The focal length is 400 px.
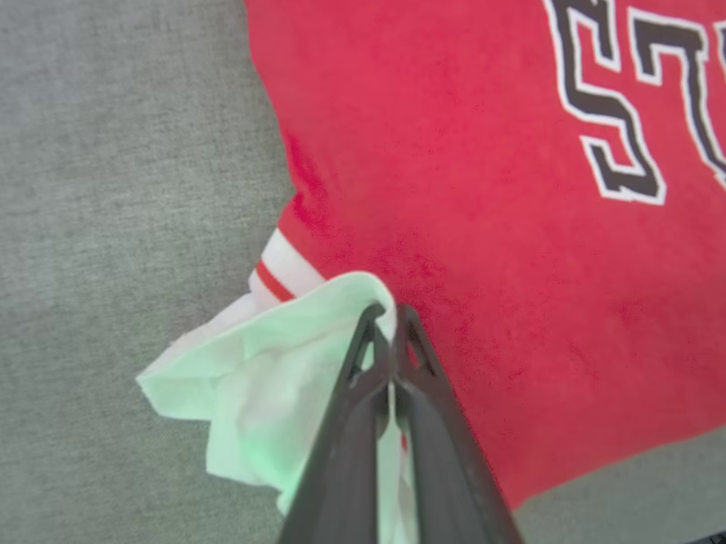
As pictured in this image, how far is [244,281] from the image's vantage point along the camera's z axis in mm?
134

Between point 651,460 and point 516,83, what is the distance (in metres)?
0.151

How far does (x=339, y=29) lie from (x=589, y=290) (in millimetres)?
118

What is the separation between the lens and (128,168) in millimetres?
126

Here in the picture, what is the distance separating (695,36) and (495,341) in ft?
0.421

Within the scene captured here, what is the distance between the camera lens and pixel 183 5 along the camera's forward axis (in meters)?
0.120

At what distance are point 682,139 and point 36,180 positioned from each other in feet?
0.695

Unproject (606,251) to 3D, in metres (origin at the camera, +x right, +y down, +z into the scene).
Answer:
(0.084, -0.007, 0.133)

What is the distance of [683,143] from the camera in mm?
131

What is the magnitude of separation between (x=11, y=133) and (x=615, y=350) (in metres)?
0.207

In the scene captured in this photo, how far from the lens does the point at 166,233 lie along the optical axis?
5.15 inches

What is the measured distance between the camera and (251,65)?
0.404 ft

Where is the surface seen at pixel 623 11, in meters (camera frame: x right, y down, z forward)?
(0.087, -0.088, 0.124)

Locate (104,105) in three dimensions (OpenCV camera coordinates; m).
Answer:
(-0.077, -0.050, 0.123)

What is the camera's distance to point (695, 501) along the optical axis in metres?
0.153

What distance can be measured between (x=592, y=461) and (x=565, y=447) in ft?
0.045

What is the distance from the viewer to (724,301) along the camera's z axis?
13.7 cm

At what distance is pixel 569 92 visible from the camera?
127 millimetres
